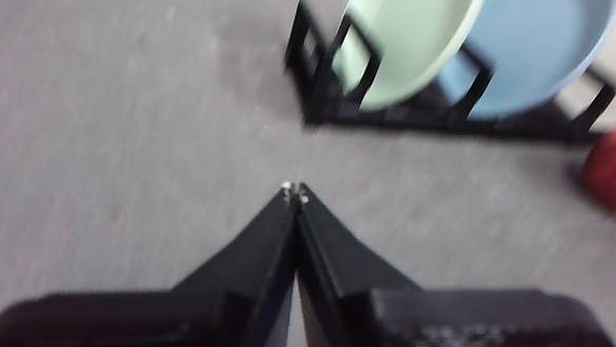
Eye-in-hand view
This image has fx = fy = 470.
Q: If the camera had to face the blue plate at (542, 24) squarely, which way would it rotate, right or left?
A: Right
Q: Trimming one side off the image so that the blue plate at (542, 24) is cut out, which side goes, the right or left?
A: Right
